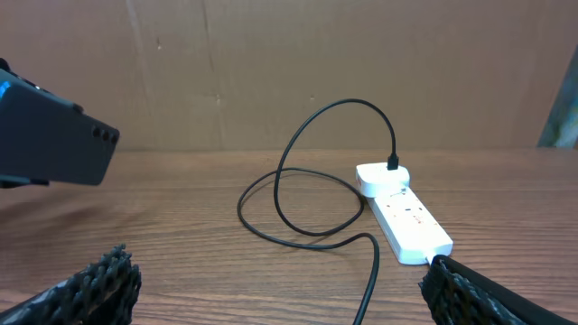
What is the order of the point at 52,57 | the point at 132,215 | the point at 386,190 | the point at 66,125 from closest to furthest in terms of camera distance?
the point at 66,125 < the point at 386,190 < the point at 132,215 < the point at 52,57

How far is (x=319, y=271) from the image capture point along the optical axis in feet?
1.070

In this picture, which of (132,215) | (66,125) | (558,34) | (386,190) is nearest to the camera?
(66,125)

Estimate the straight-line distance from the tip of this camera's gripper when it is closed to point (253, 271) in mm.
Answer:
255

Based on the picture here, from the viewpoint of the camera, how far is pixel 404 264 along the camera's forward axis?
1.077 ft

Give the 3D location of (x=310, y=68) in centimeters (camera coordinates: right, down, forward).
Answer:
(4.4, -17.5, 55.0)

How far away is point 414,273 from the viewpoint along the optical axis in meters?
0.317

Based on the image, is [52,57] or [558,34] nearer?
[558,34]

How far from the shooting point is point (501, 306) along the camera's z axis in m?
0.065

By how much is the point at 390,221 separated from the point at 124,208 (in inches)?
15.47

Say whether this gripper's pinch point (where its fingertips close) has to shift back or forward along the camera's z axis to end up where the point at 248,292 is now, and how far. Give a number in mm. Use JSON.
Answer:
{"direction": "forward", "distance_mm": 210}

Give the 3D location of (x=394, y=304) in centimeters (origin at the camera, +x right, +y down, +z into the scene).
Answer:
(10.5, 14.0, 28.5)

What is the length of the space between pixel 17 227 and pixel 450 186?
25.93 inches

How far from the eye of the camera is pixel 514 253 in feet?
1.099

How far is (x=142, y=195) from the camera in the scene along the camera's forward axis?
48.8cm

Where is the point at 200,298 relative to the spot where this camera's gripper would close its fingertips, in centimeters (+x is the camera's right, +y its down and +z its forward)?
(-8.9, 10.7, 20.7)

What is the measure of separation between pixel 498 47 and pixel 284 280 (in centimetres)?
53.8

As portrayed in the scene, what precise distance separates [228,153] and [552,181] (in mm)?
572

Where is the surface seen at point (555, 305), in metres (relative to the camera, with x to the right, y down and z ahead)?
(0.254, 0.136, 0.275)

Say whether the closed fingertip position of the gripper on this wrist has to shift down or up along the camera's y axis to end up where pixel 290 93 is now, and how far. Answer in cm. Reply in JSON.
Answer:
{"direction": "up", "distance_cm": 16.7}

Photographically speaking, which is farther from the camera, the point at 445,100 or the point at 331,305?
the point at 445,100

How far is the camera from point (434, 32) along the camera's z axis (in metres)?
0.508

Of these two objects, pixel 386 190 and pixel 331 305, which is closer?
pixel 331 305

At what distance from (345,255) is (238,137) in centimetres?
36.4

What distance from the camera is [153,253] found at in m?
0.364

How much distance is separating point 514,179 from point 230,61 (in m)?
0.533

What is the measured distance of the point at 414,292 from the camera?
0.968 feet
